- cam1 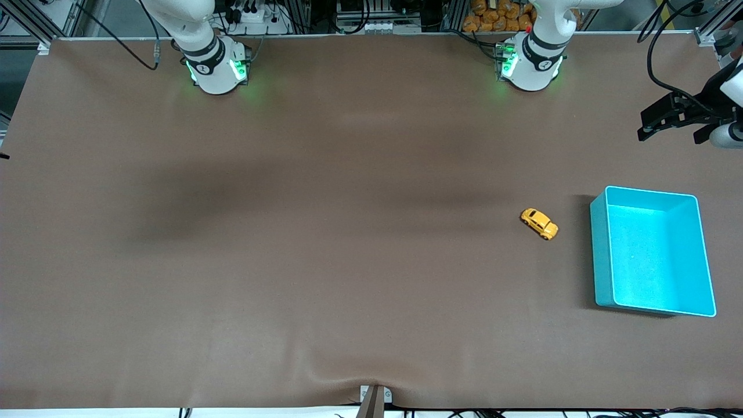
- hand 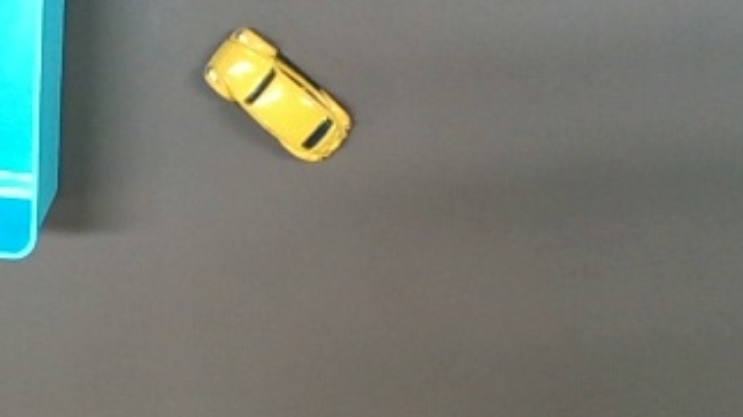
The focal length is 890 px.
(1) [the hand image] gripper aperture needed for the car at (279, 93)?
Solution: 0.043 metres
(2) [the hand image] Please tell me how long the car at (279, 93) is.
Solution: 0.105 metres
